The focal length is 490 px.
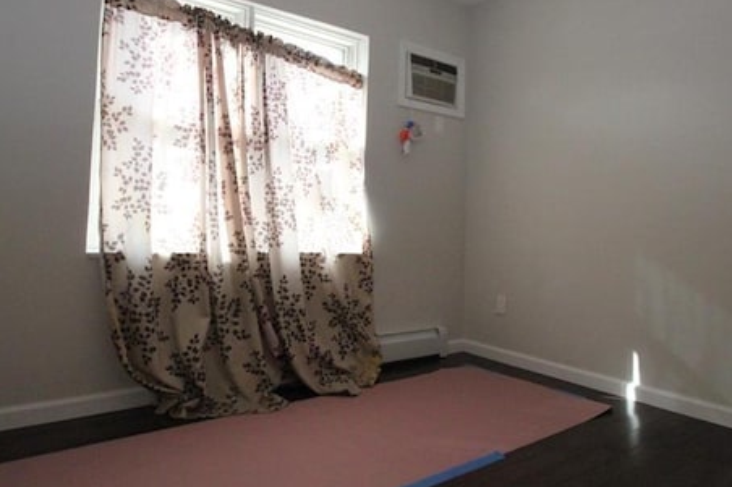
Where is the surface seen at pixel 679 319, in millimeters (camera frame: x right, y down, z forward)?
(1576, 376, 2535)

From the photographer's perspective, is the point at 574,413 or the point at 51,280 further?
the point at 574,413

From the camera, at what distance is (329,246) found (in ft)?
9.33

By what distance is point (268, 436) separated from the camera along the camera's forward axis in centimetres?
208

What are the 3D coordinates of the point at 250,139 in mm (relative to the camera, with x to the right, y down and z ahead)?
(-599, -540, 2515)

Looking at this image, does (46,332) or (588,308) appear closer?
(46,332)

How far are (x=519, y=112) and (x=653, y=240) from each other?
3.90 ft

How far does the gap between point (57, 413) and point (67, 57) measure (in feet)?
4.96

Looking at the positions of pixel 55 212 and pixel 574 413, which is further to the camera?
pixel 574 413

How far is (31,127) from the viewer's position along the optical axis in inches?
78.5

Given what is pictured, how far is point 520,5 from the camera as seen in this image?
327 cm

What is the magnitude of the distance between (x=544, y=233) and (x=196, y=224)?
209 cm

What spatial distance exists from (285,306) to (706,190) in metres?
2.18

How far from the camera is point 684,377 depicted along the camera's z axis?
2.53 metres

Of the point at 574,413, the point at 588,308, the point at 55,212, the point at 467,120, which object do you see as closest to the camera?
the point at 55,212

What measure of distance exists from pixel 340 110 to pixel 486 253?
1.43m

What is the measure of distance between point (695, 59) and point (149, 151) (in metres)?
2.71

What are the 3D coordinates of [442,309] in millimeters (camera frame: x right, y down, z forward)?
(536, 455, 3499)

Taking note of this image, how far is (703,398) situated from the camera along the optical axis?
246 centimetres

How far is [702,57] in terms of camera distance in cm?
244

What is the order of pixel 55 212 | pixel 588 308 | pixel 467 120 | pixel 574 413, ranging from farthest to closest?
pixel 467 120
pixel 588 308
pixel 574 413
pixel 55 212

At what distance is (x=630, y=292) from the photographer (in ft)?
8.97

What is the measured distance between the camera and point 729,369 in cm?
237
